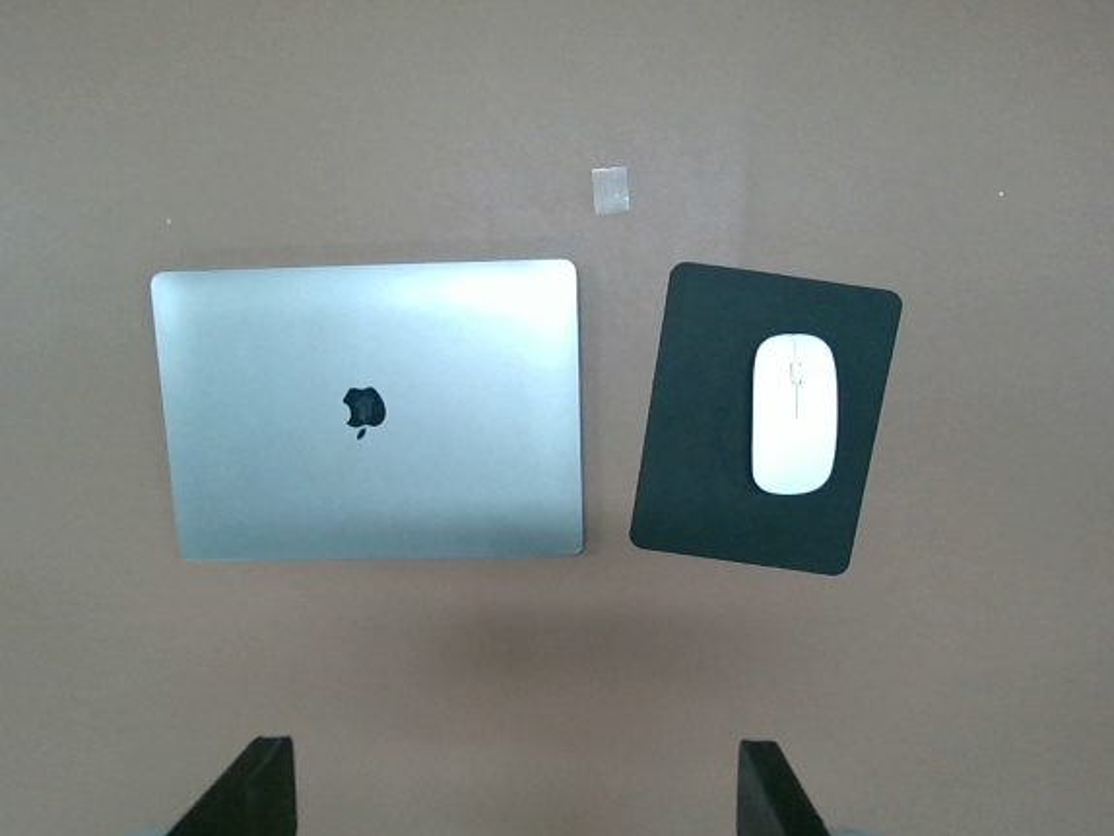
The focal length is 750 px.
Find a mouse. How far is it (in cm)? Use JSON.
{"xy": [794, 363], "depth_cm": 51.0}
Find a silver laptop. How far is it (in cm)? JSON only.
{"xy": [361, 412], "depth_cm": 53.7}
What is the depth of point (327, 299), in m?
0.526
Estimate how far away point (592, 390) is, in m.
0.539
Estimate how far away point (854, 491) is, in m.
0.542
